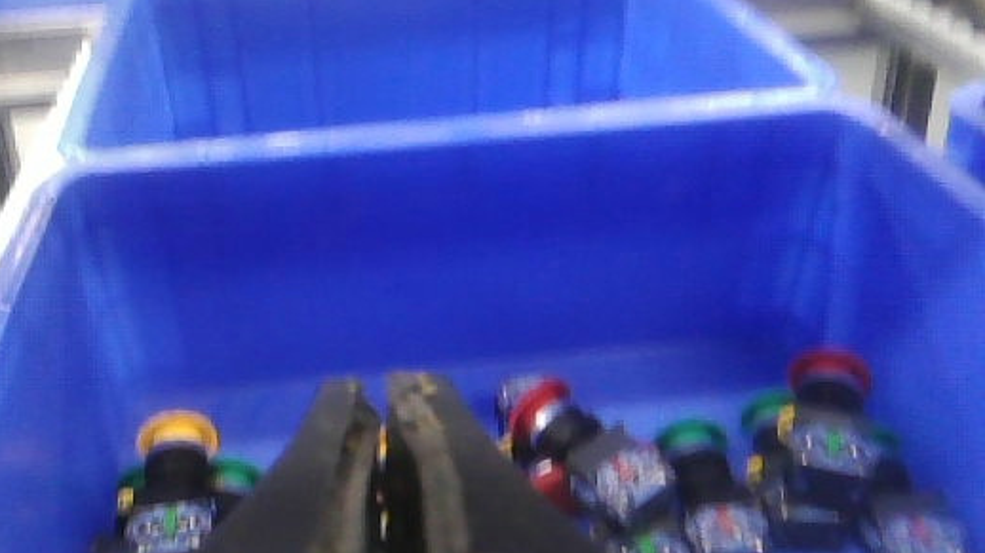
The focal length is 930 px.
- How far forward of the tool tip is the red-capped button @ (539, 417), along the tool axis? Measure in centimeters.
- Estimated 29.8 cm.
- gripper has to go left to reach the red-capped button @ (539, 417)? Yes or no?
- No.
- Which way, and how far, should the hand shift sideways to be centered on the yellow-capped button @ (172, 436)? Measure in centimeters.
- 9.3 cm left or so.
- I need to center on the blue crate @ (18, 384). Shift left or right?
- From what I can see, left.
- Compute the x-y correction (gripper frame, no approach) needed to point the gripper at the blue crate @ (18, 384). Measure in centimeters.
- It's 13.7 cm left and 11.5 cm down.
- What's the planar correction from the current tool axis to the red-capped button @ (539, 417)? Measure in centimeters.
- It's 8.3 cm right and 17.4 cm down.
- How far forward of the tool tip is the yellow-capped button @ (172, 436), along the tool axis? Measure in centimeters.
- Close to 28.6 cm.
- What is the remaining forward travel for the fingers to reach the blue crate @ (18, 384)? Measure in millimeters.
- Roughly 229 mm.
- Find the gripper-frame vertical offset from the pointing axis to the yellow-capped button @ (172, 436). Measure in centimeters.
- Go 17.5 cm down.
